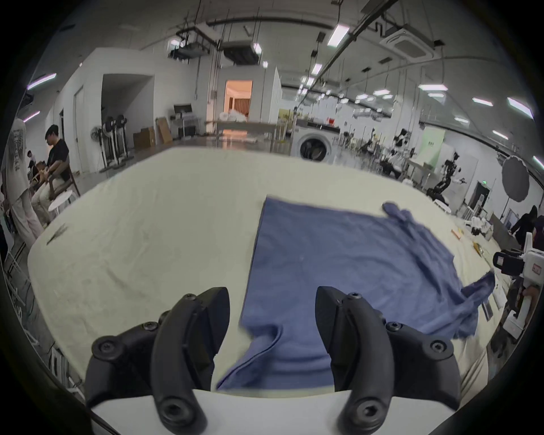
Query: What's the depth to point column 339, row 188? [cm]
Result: It's roughly 61.3 cm from the lens.
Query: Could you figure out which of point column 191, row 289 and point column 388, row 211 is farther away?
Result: point column 388, row 211
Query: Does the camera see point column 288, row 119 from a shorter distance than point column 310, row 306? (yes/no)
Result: No
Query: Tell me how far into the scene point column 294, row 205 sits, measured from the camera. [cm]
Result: Its depth is about 45.0 cm.
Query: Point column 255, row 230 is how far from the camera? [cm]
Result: About 34.5 cm from the camera.
